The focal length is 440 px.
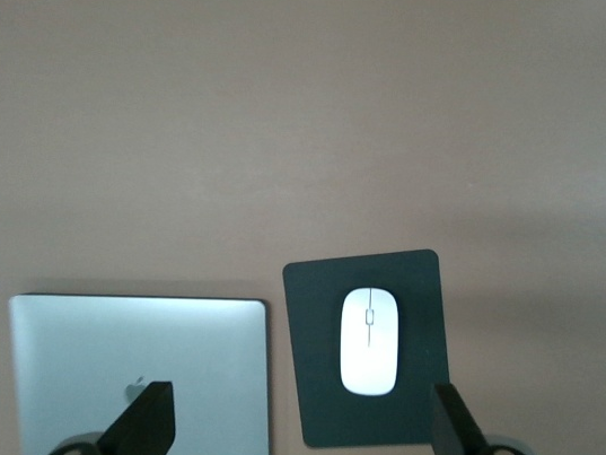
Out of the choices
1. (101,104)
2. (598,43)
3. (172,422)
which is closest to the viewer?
(172,422)

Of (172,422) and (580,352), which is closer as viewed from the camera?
(172,422)

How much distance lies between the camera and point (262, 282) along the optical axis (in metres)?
0.473

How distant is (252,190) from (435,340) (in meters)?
0.248

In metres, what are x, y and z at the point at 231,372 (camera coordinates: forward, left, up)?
(0.475, 0.077, -0.157)

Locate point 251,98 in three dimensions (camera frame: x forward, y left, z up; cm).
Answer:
(46.5, 5.4, 13.4)

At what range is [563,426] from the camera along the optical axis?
0.424 m

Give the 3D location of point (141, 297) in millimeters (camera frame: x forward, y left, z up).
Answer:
(491, 178, -78)

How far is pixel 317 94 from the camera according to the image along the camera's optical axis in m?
0.453

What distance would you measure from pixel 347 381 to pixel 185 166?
285 millimetres

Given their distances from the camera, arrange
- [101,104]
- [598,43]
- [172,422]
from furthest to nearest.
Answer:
[101,104], [598,43], [172,422]

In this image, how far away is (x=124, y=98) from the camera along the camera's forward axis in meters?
0.490

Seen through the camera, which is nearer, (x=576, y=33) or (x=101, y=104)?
(x=576, y=33)

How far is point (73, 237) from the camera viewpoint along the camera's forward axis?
20.07 inches

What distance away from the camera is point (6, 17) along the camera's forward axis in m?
0.510

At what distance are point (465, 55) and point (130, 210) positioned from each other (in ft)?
1.273

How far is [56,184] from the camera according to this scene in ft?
1.673

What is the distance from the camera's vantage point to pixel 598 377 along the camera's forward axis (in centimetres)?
41.6

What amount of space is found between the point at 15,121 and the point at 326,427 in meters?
0.489

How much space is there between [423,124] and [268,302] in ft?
0.806

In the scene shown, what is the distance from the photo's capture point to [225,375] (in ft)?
1.562

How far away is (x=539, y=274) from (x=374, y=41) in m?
0.288

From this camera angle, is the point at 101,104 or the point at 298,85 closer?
the point at 298,85
